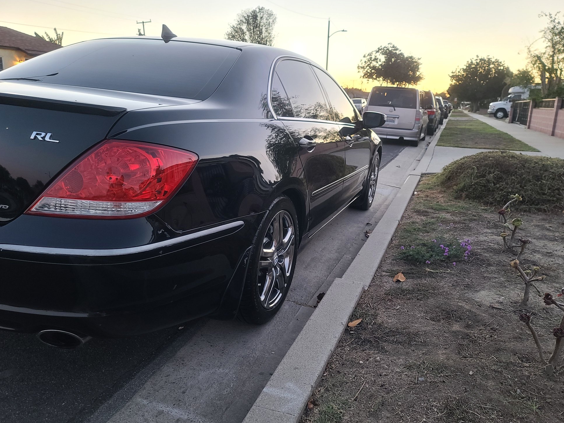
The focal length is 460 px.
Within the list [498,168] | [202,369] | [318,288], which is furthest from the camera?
[498,168]

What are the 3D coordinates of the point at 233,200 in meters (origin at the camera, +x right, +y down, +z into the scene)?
(-0.24, -0.05, 2.24)

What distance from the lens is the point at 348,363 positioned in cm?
241

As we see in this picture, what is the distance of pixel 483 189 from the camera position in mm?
5914

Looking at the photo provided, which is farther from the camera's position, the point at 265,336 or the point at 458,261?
the point at 458,261

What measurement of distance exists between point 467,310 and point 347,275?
2.92 feet

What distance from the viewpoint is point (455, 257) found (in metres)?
3.86

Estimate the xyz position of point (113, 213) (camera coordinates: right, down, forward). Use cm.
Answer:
(-65, 1, 178)

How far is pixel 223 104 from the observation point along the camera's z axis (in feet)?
7.99

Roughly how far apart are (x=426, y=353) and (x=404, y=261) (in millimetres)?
1454

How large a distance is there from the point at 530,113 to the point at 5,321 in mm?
25820

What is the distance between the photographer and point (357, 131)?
4638mm

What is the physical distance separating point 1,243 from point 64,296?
0.30m

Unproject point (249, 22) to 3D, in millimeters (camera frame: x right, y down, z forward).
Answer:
(-3825, -22131, 54074)

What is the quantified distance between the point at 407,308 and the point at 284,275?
828 mm

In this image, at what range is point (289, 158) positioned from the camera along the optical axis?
9.40 feet

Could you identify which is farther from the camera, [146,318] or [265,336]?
[265,336]

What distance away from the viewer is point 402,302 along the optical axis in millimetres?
3069

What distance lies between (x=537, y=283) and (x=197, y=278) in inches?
102

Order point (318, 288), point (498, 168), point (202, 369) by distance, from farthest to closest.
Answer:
point (498, 168) > point (318, 288) > point (202, 369)

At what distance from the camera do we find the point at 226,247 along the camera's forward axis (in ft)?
7.28

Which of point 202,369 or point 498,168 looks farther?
point 498,168

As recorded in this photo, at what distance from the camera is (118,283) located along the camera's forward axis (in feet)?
5.93
